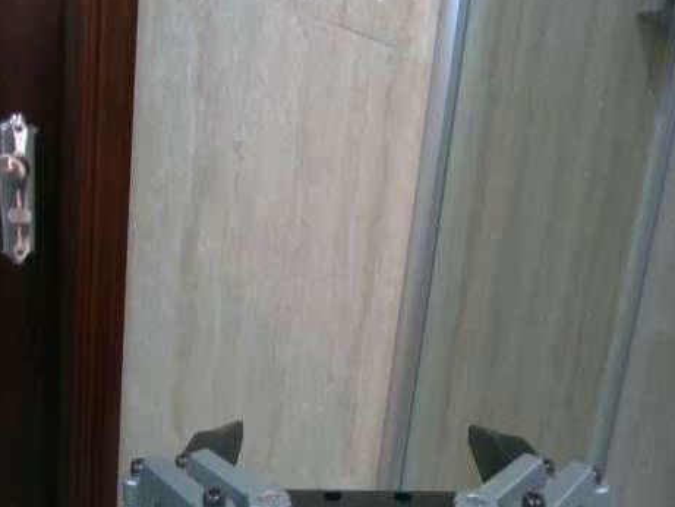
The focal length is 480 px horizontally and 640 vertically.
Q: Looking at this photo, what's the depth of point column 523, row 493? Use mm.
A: Approximately 130 mm.
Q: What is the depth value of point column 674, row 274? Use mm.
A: Roughly 550 mm from the viewpoint.
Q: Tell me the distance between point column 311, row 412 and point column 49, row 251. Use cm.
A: That's roughly 42.8 cm.
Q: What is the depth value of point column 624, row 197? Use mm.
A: The depth is 593 mm.
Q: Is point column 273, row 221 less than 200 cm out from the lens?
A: yes
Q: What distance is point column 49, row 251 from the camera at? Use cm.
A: I'd estimate 61.2 cm.
